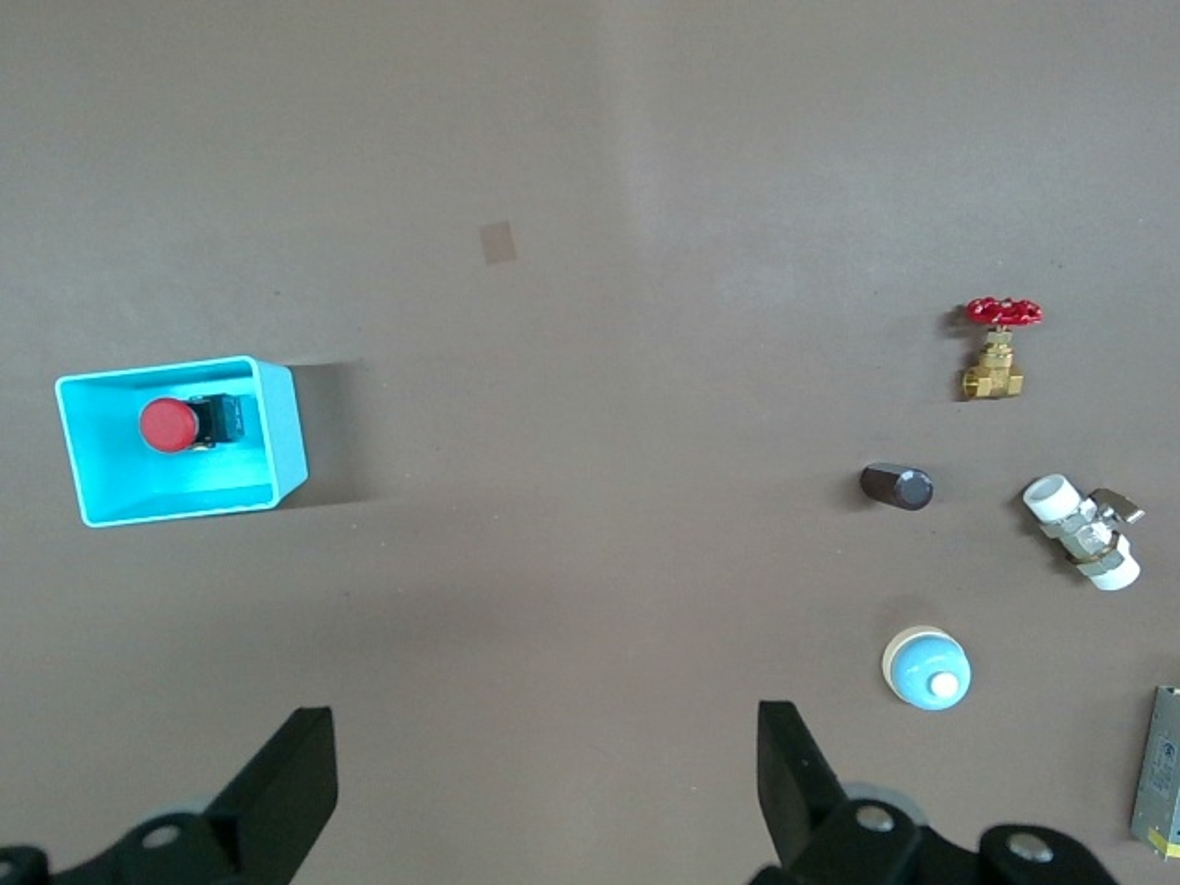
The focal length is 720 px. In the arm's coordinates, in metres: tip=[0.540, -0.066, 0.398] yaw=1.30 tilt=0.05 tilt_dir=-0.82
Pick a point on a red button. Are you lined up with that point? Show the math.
Red button: at (170, 428)
Where the gripper would land: (597, 461)
Offset right in the image ≈ -0.291 m
Offset up in the image ≈ 0.040 m
Image right, in the arm's axes = (cos(yaw), sin(yaw)) = (cos(1.30), sin(1.30)) = (0.267, 0.964)
Image up, in the arm's axes = (-sin(yaw), cos(yaw)) = (-0.964, 0.267)
Move = offset right * image right + offset up * image up = -0.291 * (0.267, 0.964) + 0.040 * (-0.964, 0.267) = (-0.116, -0.270) m
Goal = tip + move = (0.540, -0.066) + (-0.116, -0.270) = (0.424, -0.336) m
Length of the move = sqrt((-0.116)^2 + (-0.270)^2) = 0.294 m
Lined up (within 0.02 m)? 0.294 >= 0.02, so no
